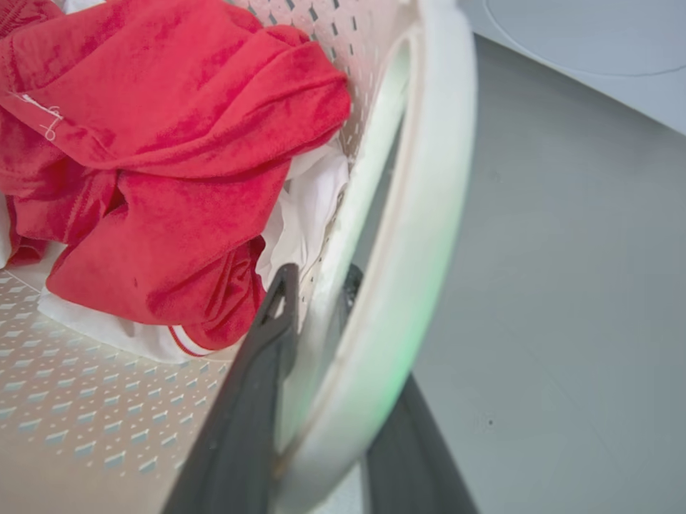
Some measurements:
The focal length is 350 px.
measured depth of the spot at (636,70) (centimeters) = 22.2
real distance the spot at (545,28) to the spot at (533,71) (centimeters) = 5.1
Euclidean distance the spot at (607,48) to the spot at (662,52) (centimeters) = 2.9
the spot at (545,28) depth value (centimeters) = 22.9
